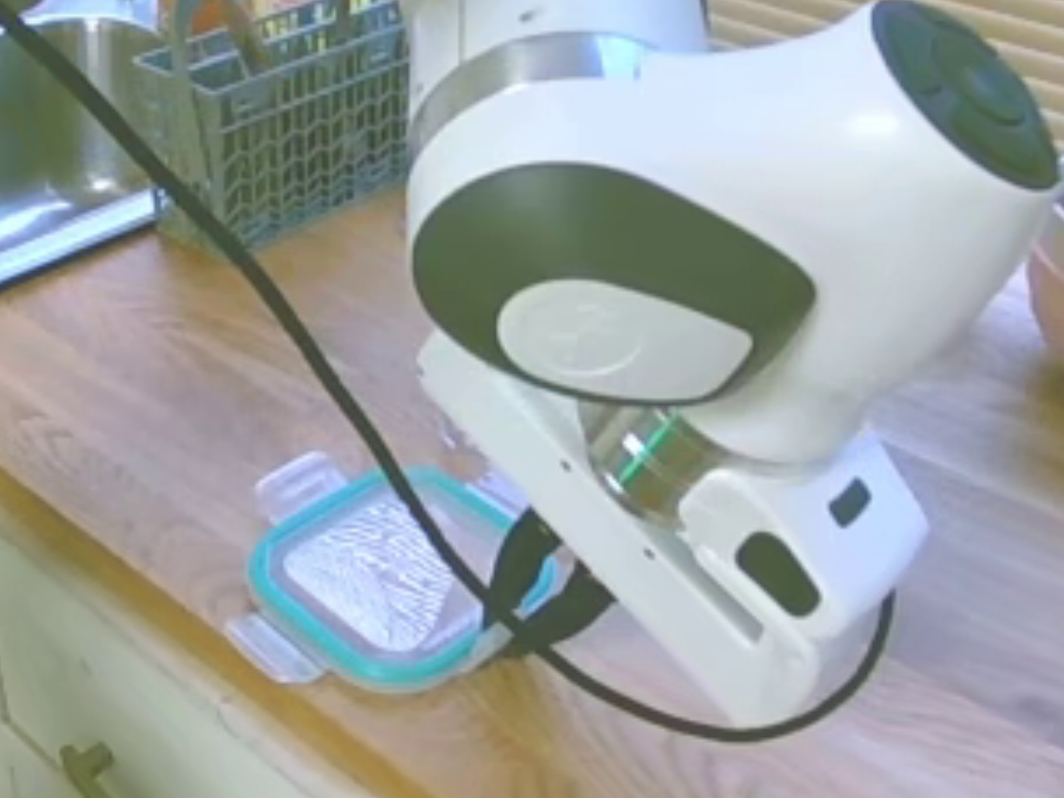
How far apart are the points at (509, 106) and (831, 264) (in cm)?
9.7
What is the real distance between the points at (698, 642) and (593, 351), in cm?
18.2
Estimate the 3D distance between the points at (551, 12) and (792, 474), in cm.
16.9
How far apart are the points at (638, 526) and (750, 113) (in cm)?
20.0
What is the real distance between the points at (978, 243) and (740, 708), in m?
0.219
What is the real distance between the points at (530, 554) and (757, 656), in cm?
11.1
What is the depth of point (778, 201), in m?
0.355
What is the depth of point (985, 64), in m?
0.370
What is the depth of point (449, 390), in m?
0.549
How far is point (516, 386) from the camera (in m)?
0.524
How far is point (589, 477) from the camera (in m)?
0.510
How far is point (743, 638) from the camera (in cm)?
48.3
